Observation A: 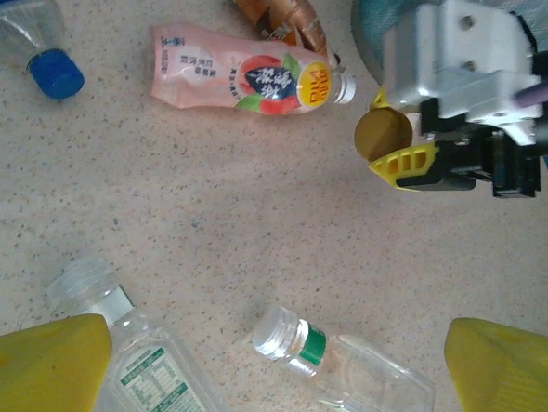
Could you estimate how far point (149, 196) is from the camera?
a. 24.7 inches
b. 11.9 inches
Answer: b.
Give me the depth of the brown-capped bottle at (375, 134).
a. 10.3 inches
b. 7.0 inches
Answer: a.
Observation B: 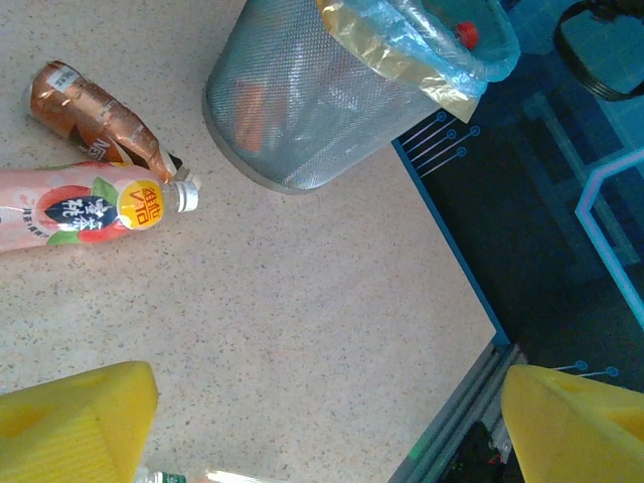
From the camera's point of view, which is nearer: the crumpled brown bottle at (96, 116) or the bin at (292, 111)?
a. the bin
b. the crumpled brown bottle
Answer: b.
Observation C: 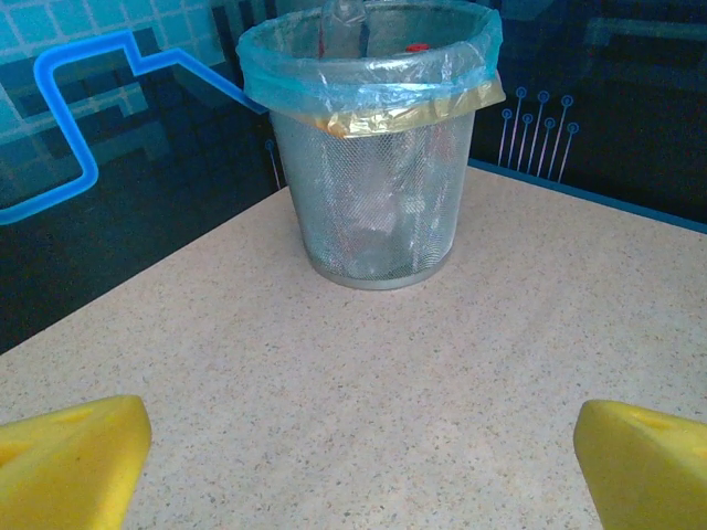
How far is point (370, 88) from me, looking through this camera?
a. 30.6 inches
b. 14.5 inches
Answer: b.
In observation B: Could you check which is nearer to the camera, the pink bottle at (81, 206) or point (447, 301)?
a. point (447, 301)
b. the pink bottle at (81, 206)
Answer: b.
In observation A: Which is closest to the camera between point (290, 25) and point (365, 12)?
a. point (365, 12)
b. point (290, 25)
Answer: b.
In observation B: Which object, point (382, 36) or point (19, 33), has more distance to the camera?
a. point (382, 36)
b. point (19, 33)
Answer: b.
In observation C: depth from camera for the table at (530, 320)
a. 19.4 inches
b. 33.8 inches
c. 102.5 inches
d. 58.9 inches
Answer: a.
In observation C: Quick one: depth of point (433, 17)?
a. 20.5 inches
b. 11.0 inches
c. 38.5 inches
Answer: a.
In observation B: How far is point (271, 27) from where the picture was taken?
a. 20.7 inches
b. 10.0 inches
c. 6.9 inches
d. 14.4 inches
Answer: d.
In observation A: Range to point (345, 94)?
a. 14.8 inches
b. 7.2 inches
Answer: a.
